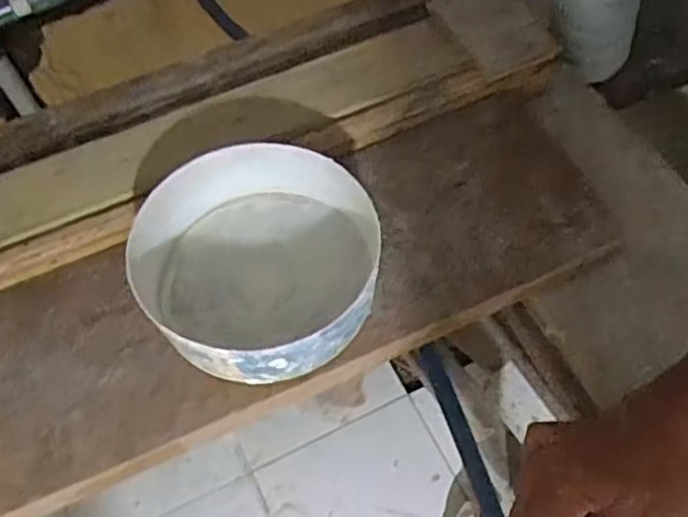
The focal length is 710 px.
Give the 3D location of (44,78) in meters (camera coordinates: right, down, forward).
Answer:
(-0.437, -0.263, 1.042)

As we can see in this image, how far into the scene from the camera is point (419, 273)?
0.563m

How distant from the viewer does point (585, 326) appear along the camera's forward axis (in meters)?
0.551

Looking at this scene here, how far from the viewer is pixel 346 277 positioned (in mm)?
563

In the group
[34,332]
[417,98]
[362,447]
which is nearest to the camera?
[34,332]

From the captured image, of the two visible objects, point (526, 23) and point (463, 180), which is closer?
point (463, 180)

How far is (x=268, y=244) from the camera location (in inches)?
22.92

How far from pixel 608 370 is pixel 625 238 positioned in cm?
11.5

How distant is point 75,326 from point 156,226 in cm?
10.0

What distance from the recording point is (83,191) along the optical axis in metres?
0.590

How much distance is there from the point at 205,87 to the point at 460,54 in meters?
0.228

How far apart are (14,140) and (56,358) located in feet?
0.699

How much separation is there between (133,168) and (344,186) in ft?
0.590

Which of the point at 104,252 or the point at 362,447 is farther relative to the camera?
the point at 362,447

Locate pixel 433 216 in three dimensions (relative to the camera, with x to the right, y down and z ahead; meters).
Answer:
(0.073, -0.034, 0.584)

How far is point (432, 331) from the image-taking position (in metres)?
0.535

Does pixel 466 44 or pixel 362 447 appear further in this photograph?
pixel 362 447

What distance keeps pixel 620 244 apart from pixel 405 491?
1134 mm

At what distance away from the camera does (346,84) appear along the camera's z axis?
0.618m

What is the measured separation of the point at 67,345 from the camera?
0.535 meters

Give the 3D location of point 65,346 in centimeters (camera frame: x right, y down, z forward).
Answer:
(-20.9, 6.6, 53.5)

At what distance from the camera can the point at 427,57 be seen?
2.073 feet

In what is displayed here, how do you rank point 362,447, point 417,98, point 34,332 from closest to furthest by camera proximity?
point 34,332 < point 417,98 < point 362,447
